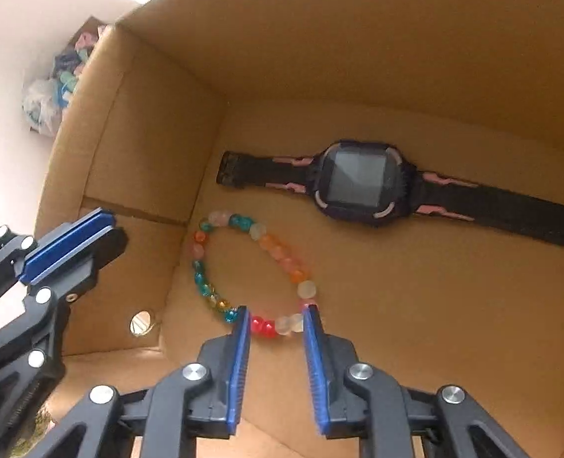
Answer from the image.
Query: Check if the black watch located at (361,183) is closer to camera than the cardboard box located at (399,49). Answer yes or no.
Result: No.
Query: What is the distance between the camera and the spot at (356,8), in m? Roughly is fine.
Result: 0.08 m.
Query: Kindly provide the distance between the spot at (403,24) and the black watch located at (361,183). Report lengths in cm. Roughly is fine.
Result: 8 cm.
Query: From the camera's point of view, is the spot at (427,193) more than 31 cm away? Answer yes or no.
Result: No.
